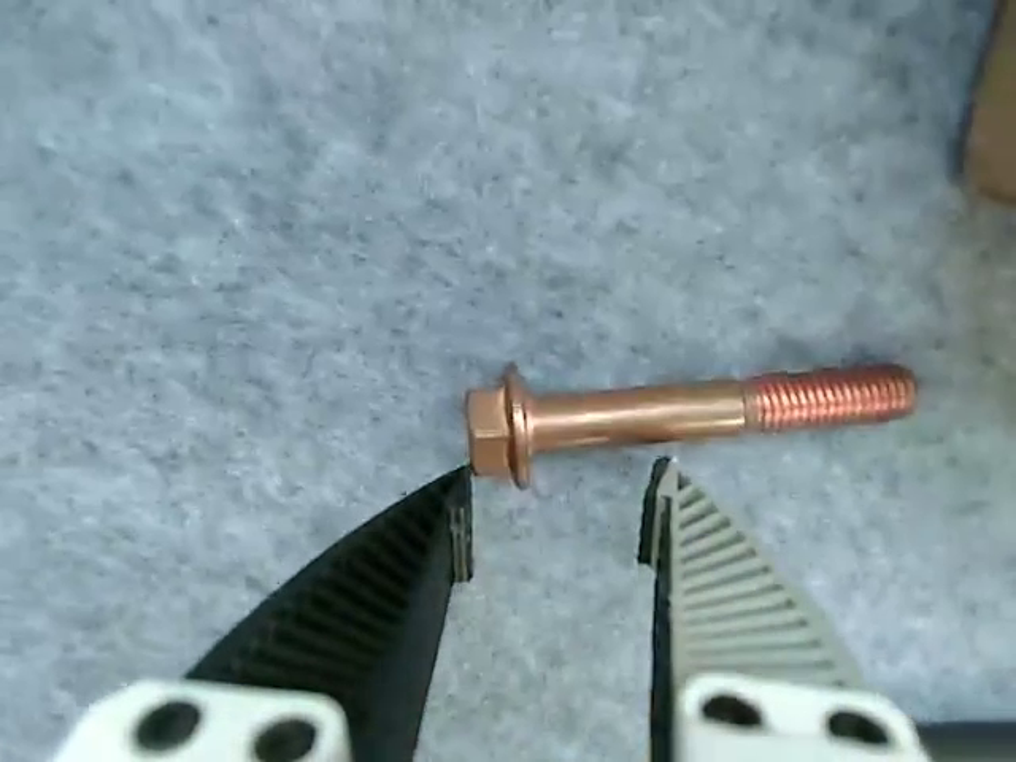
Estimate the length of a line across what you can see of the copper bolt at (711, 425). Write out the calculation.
Real span ≈ 6.1 cm
Edge pixels: (467, 427), (847, 424)
Span in pixels = √((847 - 467)² + (427 - 424)²) = 380 px
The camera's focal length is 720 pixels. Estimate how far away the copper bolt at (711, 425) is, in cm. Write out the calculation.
Distance from the camera = focal length · real span / span in pixels = 720 · 6.1 / 380 = 11.6 cm
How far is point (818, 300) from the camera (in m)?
0.111
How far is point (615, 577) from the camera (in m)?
0.133
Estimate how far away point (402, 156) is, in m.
0.105
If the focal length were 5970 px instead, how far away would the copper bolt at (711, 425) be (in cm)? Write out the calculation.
Distance from the camera = focal length · real span / span in pixels = 5970 · 6.1 / 380 = 95.8 cm
